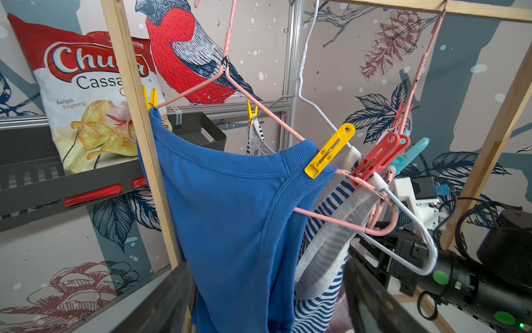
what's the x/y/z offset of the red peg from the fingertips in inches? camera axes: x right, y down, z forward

(4.3, -2.2, 3.3)

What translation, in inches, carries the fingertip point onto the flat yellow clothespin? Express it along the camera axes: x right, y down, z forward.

(2.4, -2.4, 3.2)

